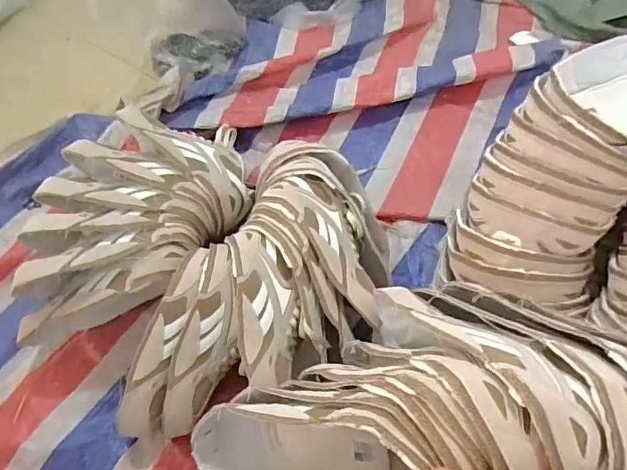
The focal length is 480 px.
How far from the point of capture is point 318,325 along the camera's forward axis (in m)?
0.61

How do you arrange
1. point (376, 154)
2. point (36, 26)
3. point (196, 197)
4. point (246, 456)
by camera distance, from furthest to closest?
point (36, 26) → point (376, 154) → point (196, 197) → point (246, 456)

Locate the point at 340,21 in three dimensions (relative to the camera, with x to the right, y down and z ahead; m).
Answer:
(0.057, -0.463, 1.050)

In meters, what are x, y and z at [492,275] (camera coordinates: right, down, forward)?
(0.217, 0.050, 0.607)

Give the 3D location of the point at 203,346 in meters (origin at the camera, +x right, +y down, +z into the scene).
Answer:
(-0.137, 0.139, 0.587)

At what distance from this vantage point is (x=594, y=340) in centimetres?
42.3

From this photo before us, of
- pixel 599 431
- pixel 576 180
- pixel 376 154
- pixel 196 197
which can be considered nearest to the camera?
pixel 599 431

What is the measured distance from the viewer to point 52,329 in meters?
0.66

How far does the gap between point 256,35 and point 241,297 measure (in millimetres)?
678

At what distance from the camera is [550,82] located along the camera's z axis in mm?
626

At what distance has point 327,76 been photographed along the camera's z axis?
0.99 meters

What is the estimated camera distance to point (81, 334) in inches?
27.03

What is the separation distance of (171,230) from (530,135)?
1.532ft

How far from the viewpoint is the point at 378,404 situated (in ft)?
1.39

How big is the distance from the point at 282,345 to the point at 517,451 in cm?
28.6

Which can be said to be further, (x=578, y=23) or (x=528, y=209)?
(x=578, y=23)

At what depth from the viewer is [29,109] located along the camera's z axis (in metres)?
1.10

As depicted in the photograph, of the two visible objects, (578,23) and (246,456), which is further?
(578,23)

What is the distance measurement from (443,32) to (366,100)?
29.7cm

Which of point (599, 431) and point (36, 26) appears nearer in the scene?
point (599, 431)

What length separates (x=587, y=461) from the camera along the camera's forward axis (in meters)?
0.39

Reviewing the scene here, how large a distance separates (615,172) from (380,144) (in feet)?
1.37

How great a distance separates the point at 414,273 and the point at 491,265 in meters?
0.18
